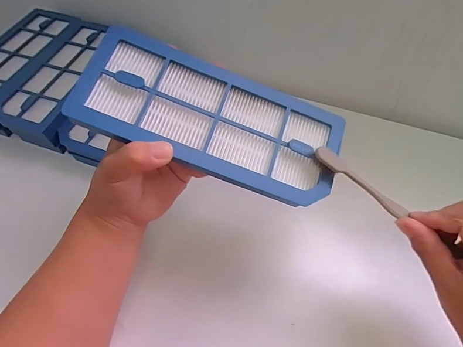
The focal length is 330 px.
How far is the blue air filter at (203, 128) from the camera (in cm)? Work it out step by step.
Opposite edges: (79, 76), (333, 177)
Physical size ≈ 21.5 cm
Size in pixels = √((333 - 79)² + (177 - 76)²) = 273 px
Depth = focal length × physical size / size in pixels = 330 × 21.5 / 273 = 26.0 cm
